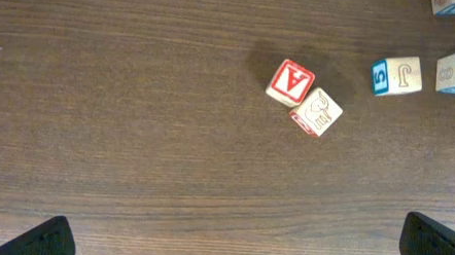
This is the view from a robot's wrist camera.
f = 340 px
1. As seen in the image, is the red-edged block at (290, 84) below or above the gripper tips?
above
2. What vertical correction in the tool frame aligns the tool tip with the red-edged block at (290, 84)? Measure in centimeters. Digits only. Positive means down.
+3.0
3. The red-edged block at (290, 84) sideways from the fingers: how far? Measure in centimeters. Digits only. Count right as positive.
+4.4
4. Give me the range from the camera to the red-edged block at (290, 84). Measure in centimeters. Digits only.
28.6
